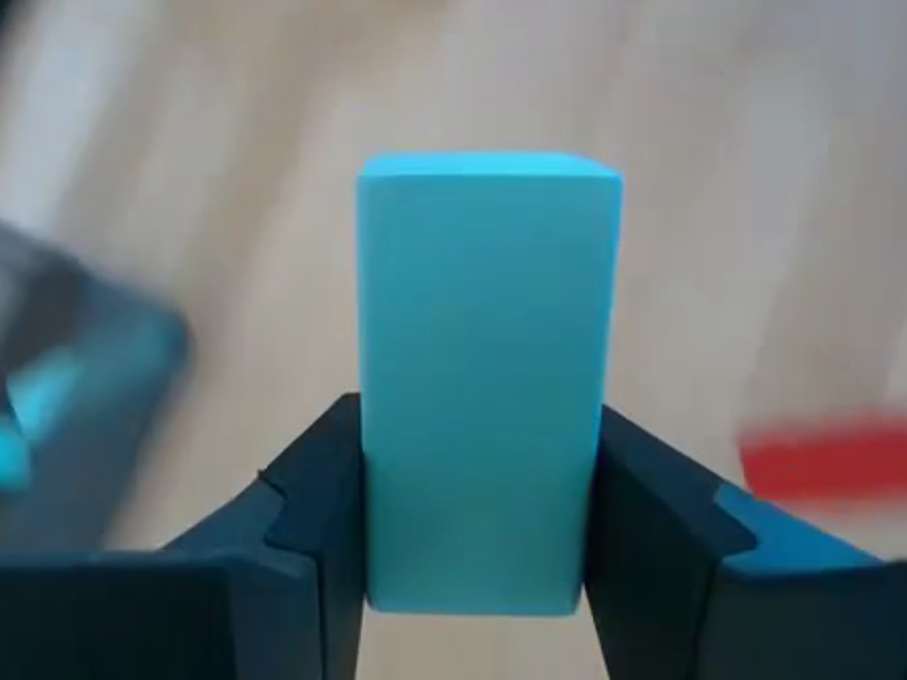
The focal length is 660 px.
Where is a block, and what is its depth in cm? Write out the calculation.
Position in the image: (486, 224)
Edge pixels: (361, 383), (602, 383)
Apparent size = 602 - 361 = 241 px
True size ≈ 2.9 cm
Depth = focal length × true size / apparent size = 660 × 2.9 / 241 = 7.9 cm
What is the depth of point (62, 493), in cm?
34.7
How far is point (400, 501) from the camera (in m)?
0.084
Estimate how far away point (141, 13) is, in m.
0.416
